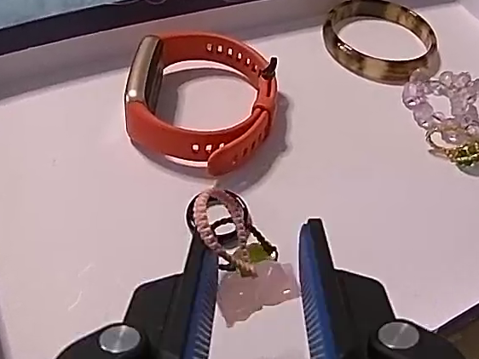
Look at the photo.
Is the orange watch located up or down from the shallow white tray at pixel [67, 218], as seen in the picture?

Up.

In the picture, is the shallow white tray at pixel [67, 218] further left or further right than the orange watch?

Left.

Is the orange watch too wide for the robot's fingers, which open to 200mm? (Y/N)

N.

